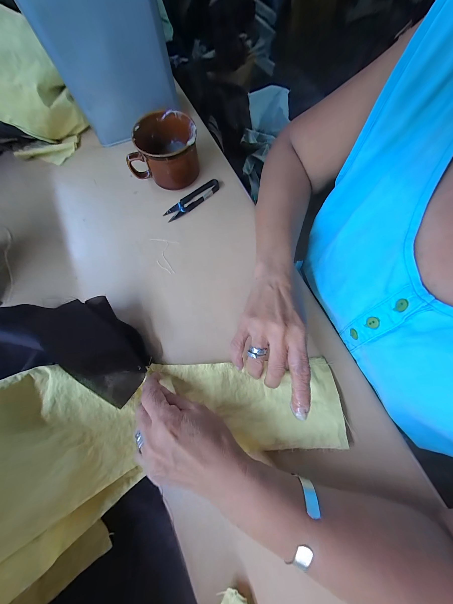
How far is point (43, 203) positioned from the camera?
317mm

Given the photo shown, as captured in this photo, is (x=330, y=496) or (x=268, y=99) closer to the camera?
(x=330, y=496)

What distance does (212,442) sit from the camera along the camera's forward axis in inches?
6.51

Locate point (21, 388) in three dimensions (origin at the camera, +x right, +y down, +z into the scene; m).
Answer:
(-0.190, 0.080, 0.182)

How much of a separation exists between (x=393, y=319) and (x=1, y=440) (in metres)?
0.349

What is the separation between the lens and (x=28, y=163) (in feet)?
1.111

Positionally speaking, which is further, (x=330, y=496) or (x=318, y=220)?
(x=318, y=220)

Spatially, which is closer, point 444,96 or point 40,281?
point 444,96

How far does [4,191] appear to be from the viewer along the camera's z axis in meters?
0.322

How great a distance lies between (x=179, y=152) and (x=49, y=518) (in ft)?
1.245

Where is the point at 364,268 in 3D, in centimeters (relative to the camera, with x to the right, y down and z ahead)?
(13.9, -3.3, 19.9)

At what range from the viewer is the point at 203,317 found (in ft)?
0.844

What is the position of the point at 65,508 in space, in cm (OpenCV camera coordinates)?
(-12.8, 16.3, 15.6)

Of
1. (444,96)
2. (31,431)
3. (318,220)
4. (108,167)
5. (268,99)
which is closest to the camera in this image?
(444,96)

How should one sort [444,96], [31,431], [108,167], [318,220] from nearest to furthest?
[444,96] < [31,431] < [318,220] < [108,167]

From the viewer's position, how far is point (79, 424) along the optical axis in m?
0.195

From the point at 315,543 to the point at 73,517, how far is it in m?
0.186

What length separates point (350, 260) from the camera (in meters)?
0.215

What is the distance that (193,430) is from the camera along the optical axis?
0.166 m

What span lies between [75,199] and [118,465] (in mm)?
374

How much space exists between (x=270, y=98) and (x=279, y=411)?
3.368 feet

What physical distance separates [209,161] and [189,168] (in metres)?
0.040

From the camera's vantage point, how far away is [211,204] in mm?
307
